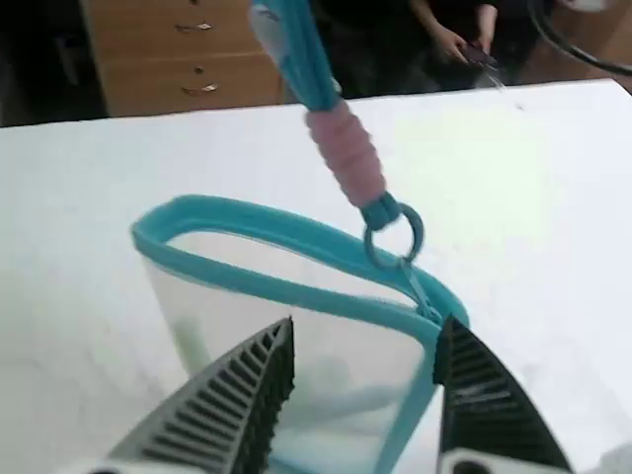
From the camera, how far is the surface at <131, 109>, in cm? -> 133.0 cm
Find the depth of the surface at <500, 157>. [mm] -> 495 mm
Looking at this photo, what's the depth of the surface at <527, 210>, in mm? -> 455 mm
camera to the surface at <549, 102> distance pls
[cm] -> 57.3 cm
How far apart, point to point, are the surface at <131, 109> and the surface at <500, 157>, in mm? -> 1140 mm
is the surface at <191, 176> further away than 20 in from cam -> no
